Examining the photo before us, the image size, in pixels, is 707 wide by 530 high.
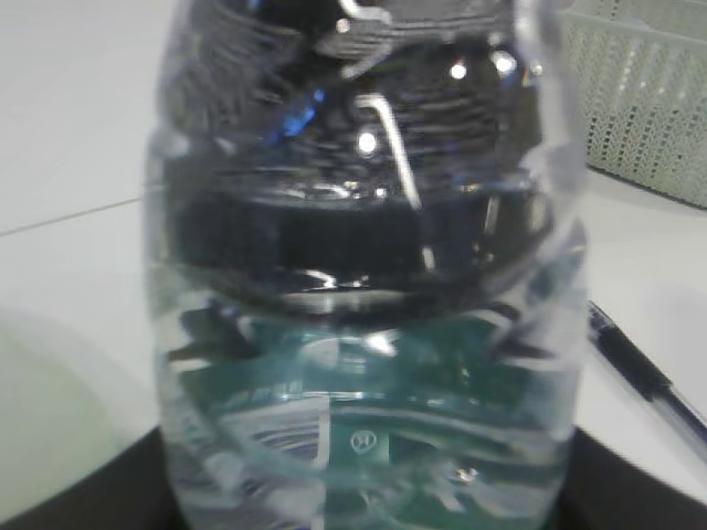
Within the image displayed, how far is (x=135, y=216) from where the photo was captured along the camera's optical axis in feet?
0.931

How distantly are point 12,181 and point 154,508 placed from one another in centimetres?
29.8

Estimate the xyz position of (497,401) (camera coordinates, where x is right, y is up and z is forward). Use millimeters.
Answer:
(25, -27, 95)

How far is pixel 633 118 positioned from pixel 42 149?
0.362 metres

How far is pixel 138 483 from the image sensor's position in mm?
71

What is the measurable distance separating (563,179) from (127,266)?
0.269 m

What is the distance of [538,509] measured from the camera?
0.077 metres

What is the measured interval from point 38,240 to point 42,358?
0.277 feet

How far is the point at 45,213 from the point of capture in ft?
0.921

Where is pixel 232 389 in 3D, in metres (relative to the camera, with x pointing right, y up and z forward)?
(-0.022, -0.026, 0.099)

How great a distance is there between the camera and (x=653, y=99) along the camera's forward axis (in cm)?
31.6

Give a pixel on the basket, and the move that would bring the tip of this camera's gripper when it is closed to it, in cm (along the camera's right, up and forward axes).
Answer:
[642, 99], offset (16.6, 11.8, 20.0)

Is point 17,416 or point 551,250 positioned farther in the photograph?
point 551,250

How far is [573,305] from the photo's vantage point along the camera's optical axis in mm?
248

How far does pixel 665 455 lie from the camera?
0.597ft

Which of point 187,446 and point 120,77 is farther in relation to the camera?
point 120,77

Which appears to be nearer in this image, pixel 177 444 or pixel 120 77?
pixel 177 444

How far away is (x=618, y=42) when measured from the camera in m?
0.320

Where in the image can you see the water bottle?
(363, 288)
